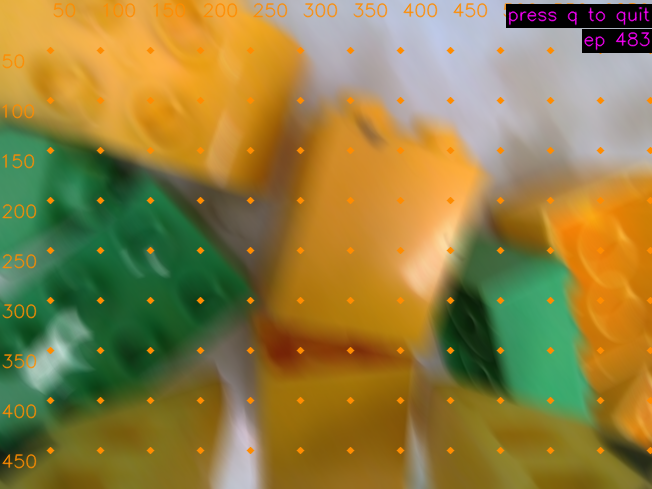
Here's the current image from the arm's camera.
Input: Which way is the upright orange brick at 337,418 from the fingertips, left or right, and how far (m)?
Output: right by 0.003m
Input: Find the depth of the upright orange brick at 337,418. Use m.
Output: 0.082m
